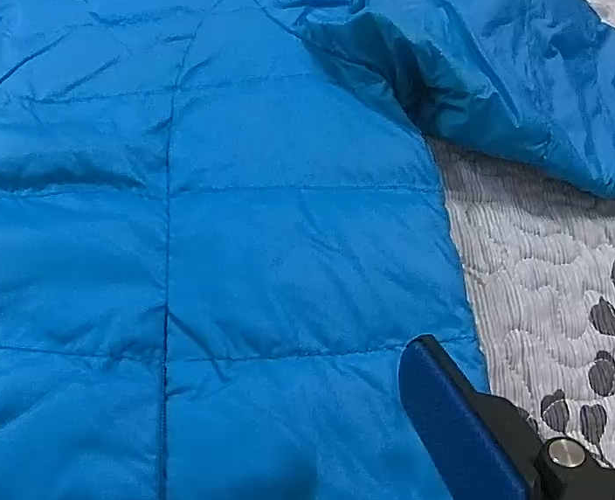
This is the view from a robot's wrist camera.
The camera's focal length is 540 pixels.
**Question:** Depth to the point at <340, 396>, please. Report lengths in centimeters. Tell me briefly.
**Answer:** 17.1 centimetres.

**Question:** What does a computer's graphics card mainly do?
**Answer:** It processes and renders the images shown on the screen.

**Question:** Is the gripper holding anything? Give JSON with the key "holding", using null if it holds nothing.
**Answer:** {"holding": null}

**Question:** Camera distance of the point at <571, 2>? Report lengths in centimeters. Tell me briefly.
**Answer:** About 29.3 centimetres.

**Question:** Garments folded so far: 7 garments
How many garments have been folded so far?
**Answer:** 7 garments

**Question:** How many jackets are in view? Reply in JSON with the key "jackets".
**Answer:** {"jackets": 1}

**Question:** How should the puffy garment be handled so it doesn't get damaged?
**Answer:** Grip gently, avoid snagging the fabric

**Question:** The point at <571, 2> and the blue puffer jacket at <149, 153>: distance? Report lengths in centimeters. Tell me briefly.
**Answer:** Best guess: 28.1 centimetres.

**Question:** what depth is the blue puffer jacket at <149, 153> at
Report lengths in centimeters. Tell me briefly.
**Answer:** It's roughly 21.0 centimetres from the lens.

